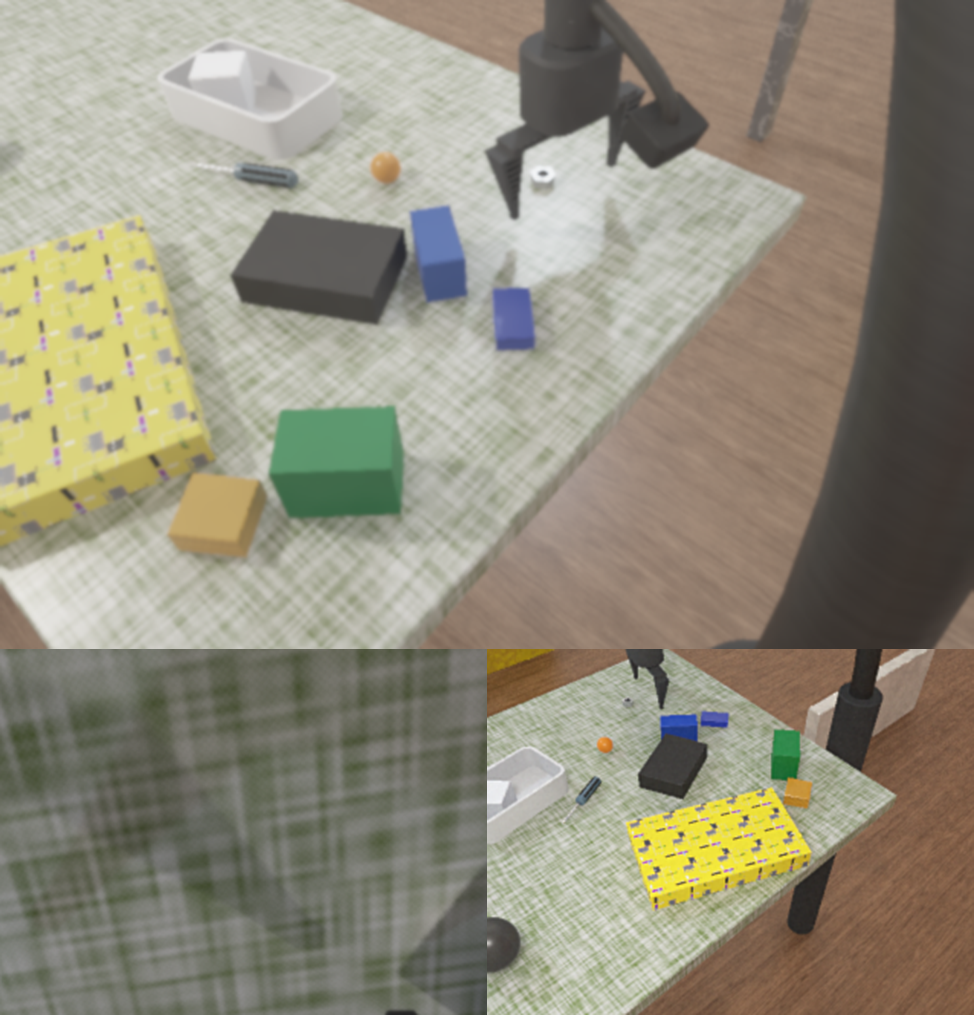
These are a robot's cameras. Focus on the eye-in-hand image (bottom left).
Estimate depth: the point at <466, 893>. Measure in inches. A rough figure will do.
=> 5 in
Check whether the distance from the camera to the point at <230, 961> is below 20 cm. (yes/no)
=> yes
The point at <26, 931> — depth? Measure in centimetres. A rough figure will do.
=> 11 cm
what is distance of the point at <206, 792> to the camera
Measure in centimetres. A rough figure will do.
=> 11 cm
